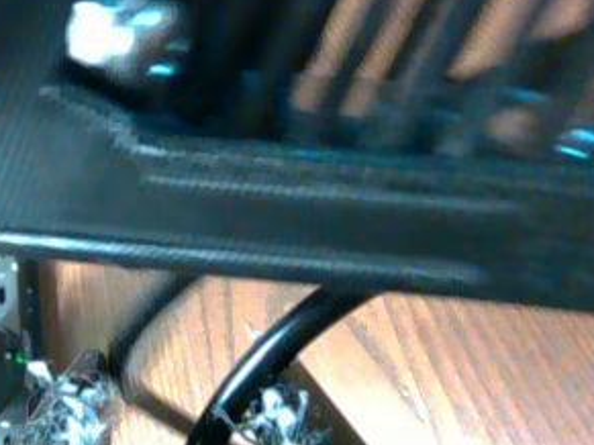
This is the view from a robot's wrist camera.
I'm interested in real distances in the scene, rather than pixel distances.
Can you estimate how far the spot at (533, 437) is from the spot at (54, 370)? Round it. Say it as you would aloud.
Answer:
eleven inches
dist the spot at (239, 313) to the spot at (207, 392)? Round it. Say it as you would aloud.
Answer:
two inches
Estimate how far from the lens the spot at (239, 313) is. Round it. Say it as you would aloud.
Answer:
fifteen inches
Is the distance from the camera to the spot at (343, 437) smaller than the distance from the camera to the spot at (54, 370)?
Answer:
yep
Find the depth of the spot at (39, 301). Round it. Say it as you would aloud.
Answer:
eighteen inches
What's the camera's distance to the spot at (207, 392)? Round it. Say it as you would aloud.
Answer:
fourteen inches
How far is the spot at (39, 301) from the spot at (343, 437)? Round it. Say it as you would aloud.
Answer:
ten inches
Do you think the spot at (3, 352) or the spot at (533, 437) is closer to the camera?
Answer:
the spot at (533, 437)
